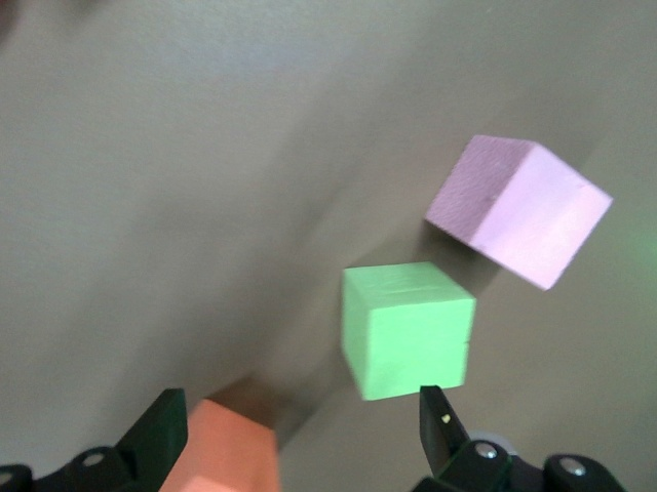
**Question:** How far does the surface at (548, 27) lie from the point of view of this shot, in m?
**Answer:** 0.230 m.

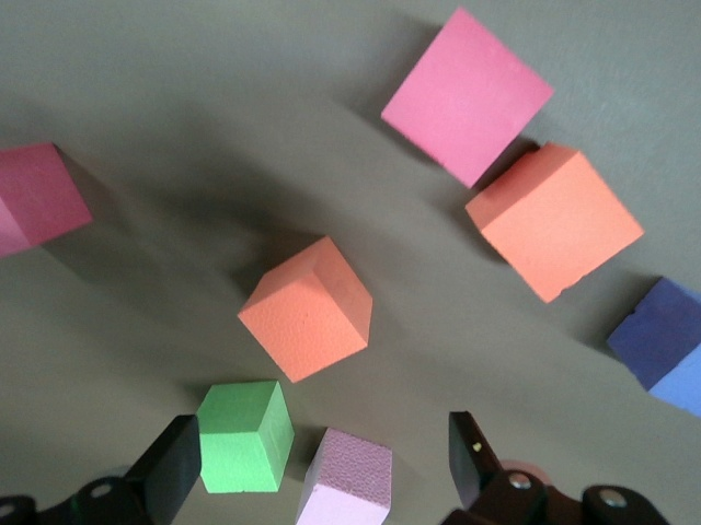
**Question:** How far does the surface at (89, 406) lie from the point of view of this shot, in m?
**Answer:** 0.383 m.

